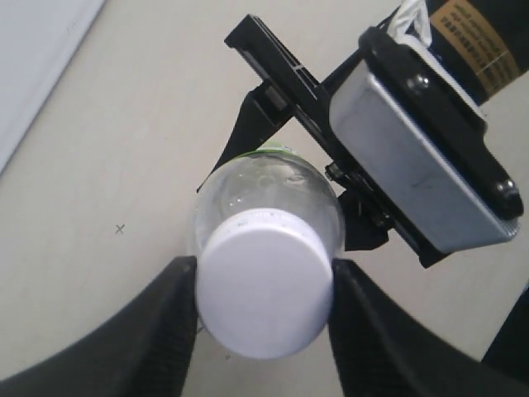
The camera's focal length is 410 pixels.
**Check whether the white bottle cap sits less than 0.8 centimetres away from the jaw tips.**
No

